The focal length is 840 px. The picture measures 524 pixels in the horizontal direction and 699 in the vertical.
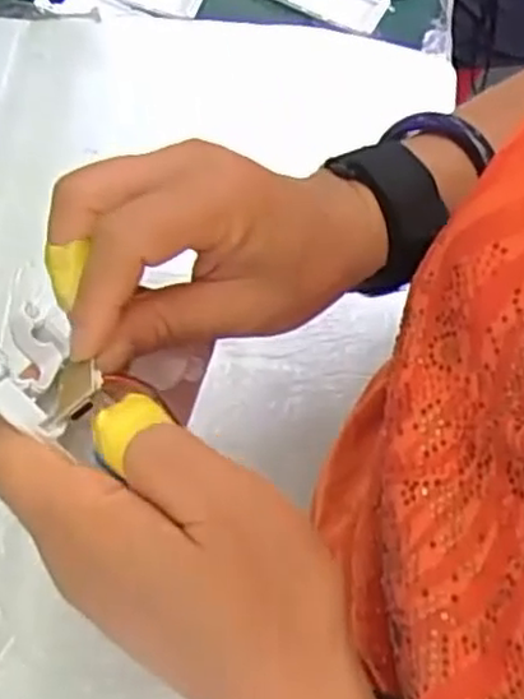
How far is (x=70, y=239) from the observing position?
26.9cm

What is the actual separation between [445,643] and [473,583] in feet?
0.056

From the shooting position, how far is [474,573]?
0.781ft

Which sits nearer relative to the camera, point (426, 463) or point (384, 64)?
point (426, 463)

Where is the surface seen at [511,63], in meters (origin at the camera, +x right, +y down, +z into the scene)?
(0.302, -0.346, 1.005)

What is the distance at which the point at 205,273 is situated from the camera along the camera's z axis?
0.288m

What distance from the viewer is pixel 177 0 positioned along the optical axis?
25.30 inches

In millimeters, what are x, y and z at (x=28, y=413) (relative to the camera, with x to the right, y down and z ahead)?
(-69, 19, 250)

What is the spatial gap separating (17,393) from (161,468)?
50 millimetres

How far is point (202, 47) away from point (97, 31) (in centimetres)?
8.1

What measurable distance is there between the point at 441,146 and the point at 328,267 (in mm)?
86

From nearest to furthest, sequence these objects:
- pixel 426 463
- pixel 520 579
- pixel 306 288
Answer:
1. pixel 520 579
2. pixel 426 463
3. pixel 306 288

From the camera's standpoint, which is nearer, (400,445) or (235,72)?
(400,445)

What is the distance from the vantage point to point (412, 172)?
322mm

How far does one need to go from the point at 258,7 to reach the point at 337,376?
0.304 metres

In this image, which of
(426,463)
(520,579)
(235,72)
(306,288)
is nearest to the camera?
(520,579)

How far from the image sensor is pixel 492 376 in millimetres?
254

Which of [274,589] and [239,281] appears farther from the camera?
[239,281]

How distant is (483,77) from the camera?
1.017 meters

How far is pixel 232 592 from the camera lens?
0.225 meters

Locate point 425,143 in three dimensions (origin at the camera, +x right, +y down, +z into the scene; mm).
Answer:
(66, -84, 340)

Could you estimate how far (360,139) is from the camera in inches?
26.36

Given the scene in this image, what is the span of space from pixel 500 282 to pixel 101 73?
0.448 m
